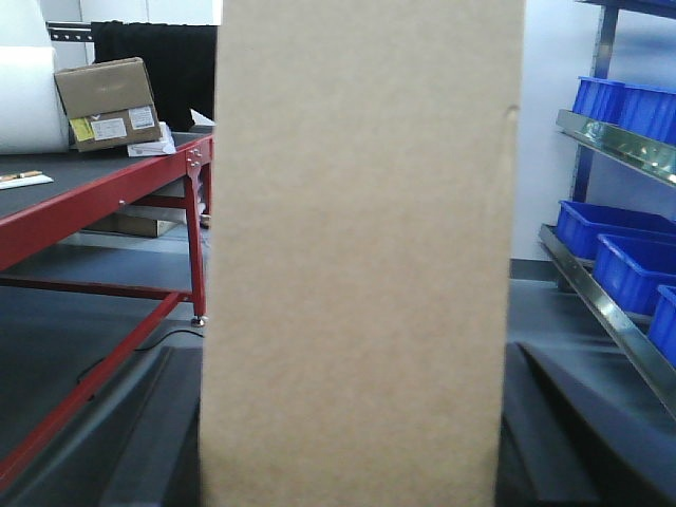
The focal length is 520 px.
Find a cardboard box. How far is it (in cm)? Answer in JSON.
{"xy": [359, 255], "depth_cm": 7.8}
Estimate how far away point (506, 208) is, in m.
0.078
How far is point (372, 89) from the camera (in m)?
0.077
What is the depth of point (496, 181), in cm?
7.7
